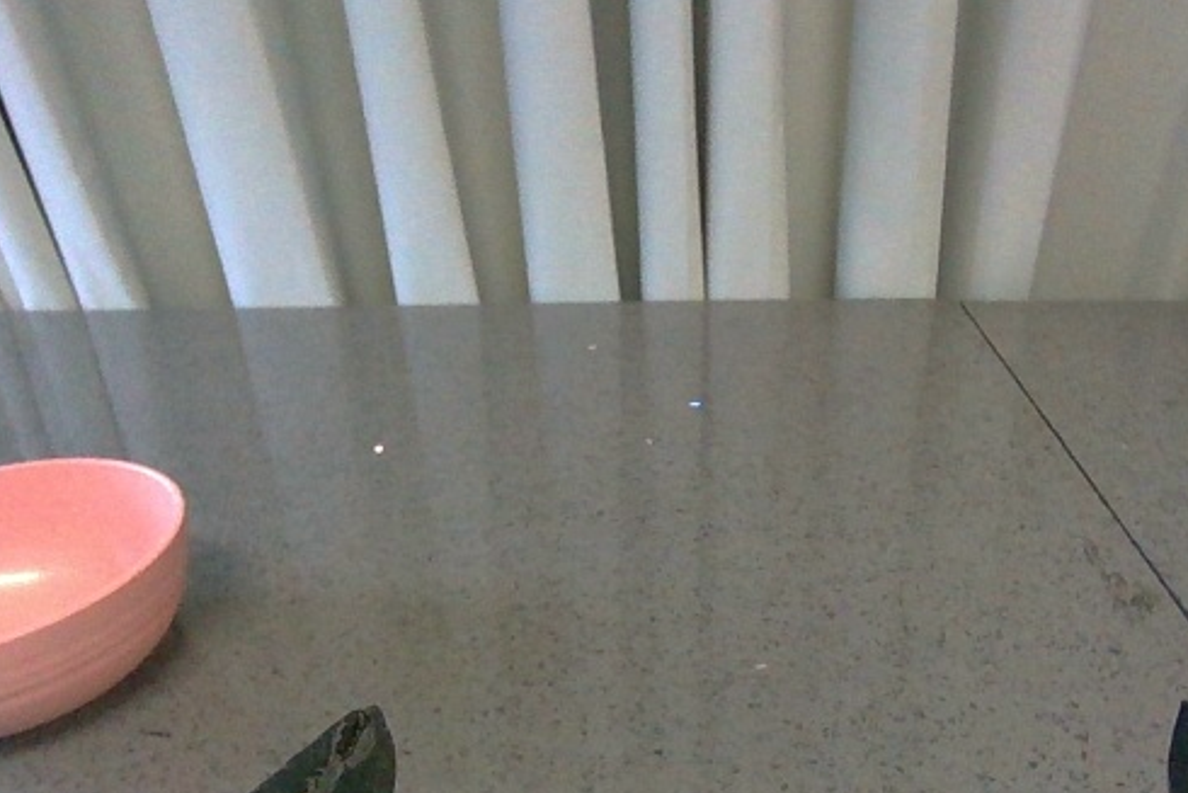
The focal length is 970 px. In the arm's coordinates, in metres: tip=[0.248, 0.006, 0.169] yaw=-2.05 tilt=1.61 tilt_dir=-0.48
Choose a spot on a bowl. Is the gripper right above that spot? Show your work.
Bowl: at (40, 571)
Going straight down, the gripper lands: below the picture
Offset right in the picture ≈ -0.272 m
Offset up in the picture ≈ 0.254 m
Picture right, in the arm's axes = (cos(yaw), sin(yaw)) = (cos(-2.05), sin(-2.05)) = (-0.461, -0.887)
Picture up, in the arm's axes = (-sin(yaw), cos(yaw)) = (0.887, -0.461)
Move = offset right × picture right + offset up × picture up = -0.272 × (-0.461, -0.887) + 0.254 × (0.887, -0.461) = (0.351, 0.124) m
New position = tip + move = (0.248, 0.006) + (0.351, 0.124) = (0.599, 0.130) m
Length of the move = √(0.351² + 0.124²) = 0.372 m
Lined up (within 0.02 m)? 0.372 ≥ 0.02, so no
